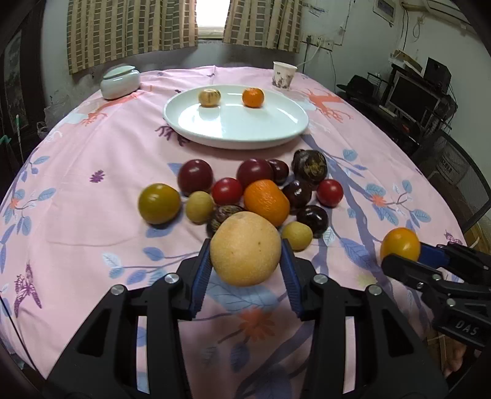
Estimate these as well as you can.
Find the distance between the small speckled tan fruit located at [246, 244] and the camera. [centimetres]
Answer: 9.6cm
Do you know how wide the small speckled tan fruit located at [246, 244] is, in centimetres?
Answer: 3.9cm
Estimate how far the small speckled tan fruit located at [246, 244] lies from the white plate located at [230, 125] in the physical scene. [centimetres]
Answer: 25.4cm
